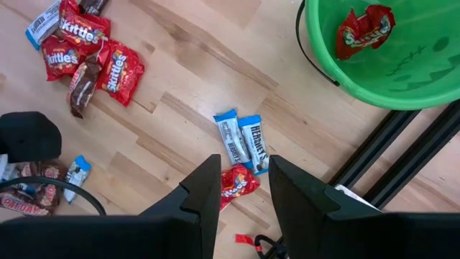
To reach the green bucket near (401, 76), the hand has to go right.
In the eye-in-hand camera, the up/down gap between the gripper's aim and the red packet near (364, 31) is 7 centimeters up.
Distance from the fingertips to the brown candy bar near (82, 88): 34 centimeters.
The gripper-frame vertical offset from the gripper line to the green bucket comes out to 2 centimeters up.
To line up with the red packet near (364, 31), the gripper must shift right.
